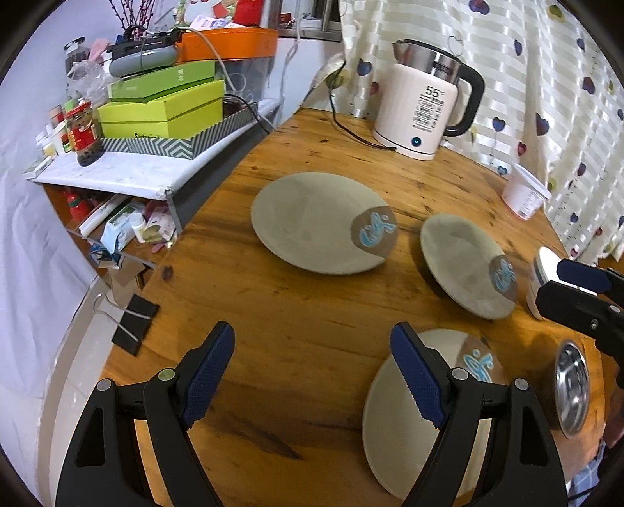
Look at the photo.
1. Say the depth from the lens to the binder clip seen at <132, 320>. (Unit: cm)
I'd say 15.5 centimetres.
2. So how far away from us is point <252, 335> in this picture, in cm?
17.0 centimetres or so.
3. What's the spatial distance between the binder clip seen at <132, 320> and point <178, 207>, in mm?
Roughly 231 millimetres.
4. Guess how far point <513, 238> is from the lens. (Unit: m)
About 0.304 metres from the camera.
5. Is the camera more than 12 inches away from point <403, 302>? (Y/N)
N
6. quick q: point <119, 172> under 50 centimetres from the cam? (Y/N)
Y
